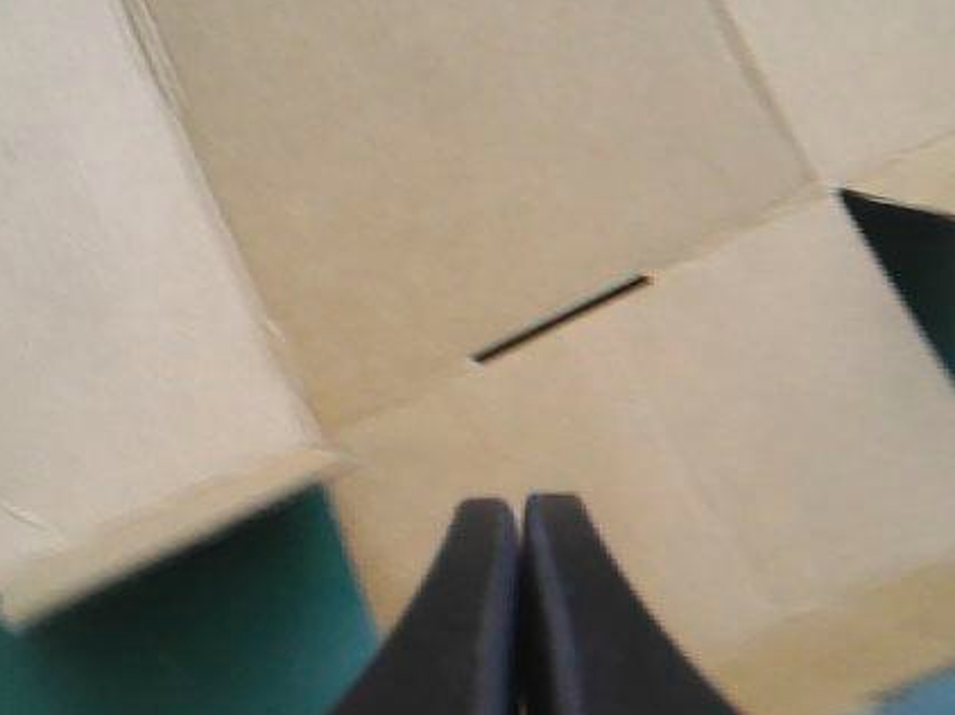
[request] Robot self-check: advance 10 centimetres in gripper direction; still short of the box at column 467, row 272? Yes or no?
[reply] yes
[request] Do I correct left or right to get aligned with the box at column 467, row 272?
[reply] left
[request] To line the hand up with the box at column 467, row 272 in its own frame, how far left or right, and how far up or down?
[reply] left: 1.4 centimetres, down: 5.4 centimetres
